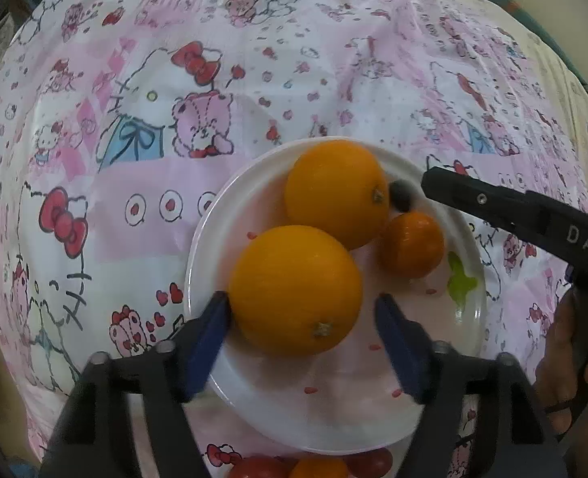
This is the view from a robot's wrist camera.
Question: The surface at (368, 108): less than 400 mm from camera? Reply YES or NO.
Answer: YES.

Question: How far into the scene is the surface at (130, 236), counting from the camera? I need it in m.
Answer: 0.119 m from the camera.

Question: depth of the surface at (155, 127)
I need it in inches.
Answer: About 5.3 in from the camera.

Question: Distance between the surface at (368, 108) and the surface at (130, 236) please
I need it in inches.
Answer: Roughly 7.9 in.

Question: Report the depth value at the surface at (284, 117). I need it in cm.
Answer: Depth: 15.4 cm.

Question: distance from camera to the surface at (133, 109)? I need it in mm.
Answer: Its depth is about 133 mm.

